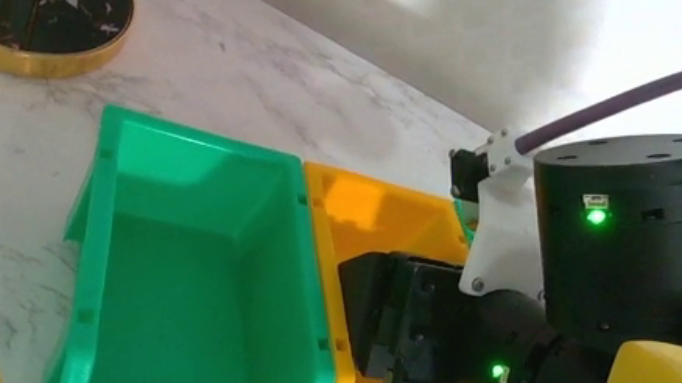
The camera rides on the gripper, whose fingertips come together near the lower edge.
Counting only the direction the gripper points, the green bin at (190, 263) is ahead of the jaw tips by 238mm.
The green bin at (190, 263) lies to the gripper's left.
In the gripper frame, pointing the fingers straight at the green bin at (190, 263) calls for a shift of 72mm to the left and 161mm down.
